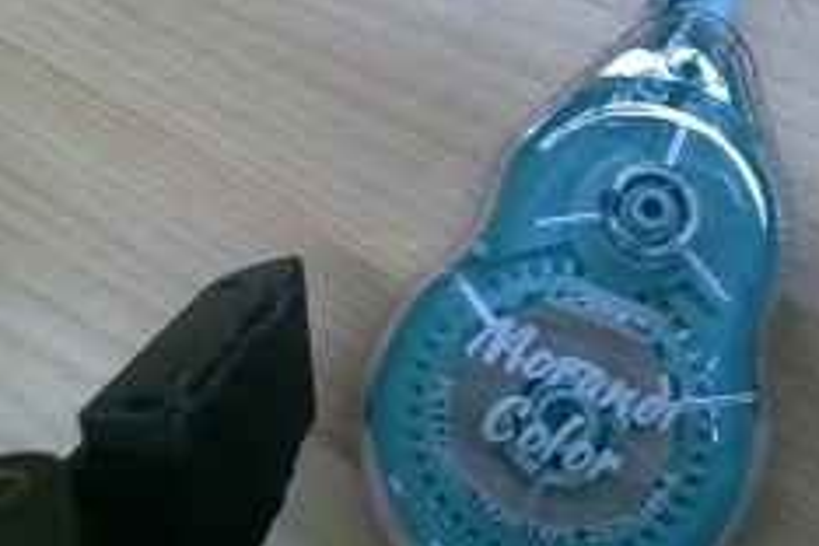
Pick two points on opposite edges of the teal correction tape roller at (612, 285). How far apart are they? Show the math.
Real size ≈ 4.4 cm
Edge pixels: (430, 273), (775, 297)
Apparent size = √((775 − 430)² + (297 − 273)²) = 346 px
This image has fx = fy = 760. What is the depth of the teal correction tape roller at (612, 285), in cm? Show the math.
Distance from the camera = focal length × real size / apparent size = 760 × 4.4 / 346 = 9.7 cm
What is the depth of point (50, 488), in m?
0.059
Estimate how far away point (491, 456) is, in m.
0.092
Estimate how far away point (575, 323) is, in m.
0.094
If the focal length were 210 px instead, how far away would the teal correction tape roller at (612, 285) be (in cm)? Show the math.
Distance from the camera = focal length × real size / apparent size = 210 × 4.4 / 346 = 2.7 cm
